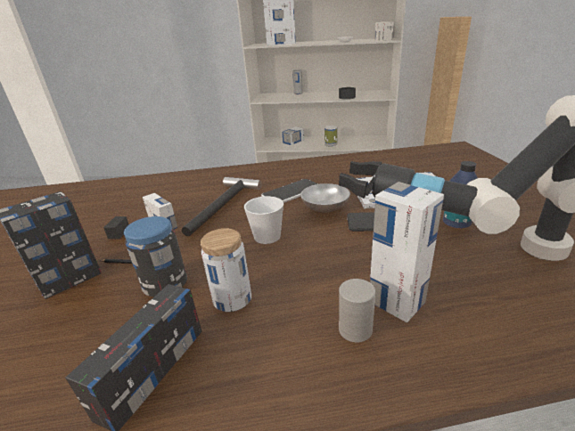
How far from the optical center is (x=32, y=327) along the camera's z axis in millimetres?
593

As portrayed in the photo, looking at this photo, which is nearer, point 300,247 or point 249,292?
point 249,292

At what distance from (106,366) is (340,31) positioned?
205.6 centimetres

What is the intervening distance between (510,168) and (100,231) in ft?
2.820

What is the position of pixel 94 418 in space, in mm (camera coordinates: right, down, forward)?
(-230, 244, 427)

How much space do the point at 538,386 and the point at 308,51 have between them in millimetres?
2026

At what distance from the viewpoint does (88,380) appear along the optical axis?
0.389 meters

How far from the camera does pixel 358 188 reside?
571 mm

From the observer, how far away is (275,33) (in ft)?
6.154

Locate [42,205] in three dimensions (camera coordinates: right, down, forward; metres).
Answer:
(-0.412, -0.016, 0.621)

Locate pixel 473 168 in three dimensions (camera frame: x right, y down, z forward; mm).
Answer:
(387, -96, 713)

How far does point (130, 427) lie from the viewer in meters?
0.426

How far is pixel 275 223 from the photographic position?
0.739 meters

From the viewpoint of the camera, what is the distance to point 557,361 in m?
0.452

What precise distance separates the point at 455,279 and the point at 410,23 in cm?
247.8

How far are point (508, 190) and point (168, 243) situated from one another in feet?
1.775

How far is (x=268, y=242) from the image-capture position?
2.499ft

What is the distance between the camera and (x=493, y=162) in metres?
1.083

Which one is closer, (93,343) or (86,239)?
(93,343)

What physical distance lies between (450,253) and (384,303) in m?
0.223
